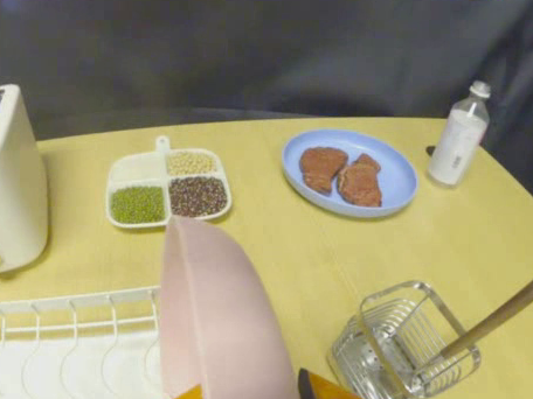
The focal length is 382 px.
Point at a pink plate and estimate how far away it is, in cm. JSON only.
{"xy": [234, 379], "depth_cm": 9.2}
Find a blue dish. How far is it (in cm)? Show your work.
Pixel: (398, 181)
Opposite edges: (282, 150), (414, 195)
Span in pixels = √((414 - 282)² + (195 - 150)²) = 139 px
Real span ≈ 21.5 cm
Depth = focal length × real span / span in pixels = 382 × 21.5 / 139 = 59.1 cm
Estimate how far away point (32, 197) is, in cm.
35.5
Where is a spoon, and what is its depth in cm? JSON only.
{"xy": [491, 321], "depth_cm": 24.0}
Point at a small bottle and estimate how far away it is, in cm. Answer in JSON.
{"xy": [459, 137], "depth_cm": 52.7}
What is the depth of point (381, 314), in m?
0.324
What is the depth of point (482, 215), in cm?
55.3
